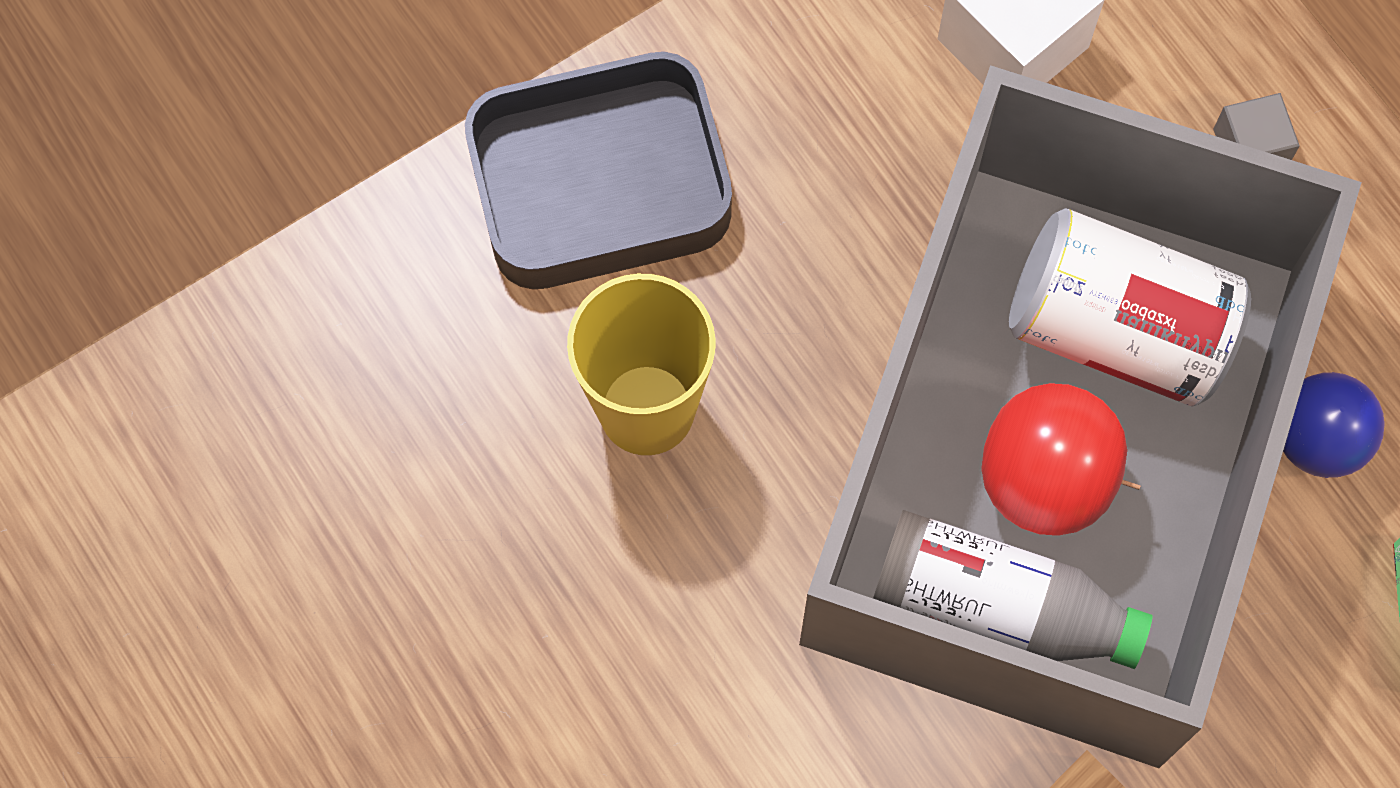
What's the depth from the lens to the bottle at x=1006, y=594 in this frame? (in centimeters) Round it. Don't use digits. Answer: One hundred twenty-nine centimetres
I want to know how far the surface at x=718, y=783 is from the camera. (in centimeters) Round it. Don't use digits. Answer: One hundred thirty-one centimetres
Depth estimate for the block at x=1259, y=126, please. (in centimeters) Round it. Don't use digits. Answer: One hundred thirty-nine centimetres
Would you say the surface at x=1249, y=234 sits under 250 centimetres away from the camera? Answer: Yes
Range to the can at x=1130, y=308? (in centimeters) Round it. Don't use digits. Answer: One hundred twenty-nine centimetres
